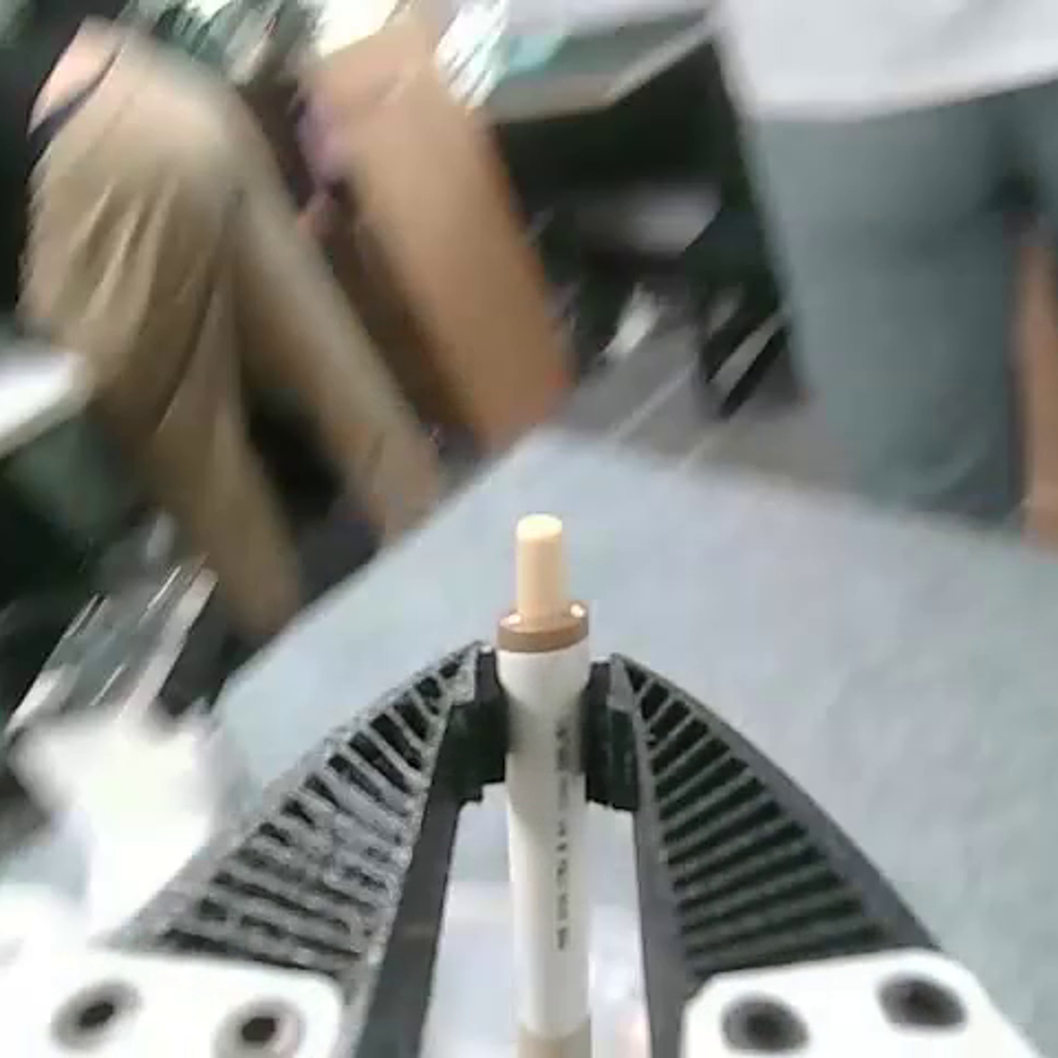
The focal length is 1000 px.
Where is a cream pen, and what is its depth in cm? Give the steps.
Location: (543, 772)
Opposite edges: (506, 786), (585, 785)
Span in pixels = sqrt((585 - 506)**2 + (786 - 785)**2) = 79 px
Real span ~ 1.1 cm
Distance from the camera = focal length * real span / span in pixels = 1000 * 1.1 / 79 = 13.9 cm
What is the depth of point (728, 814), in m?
0.100
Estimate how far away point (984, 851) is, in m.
0.451
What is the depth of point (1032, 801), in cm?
46.4
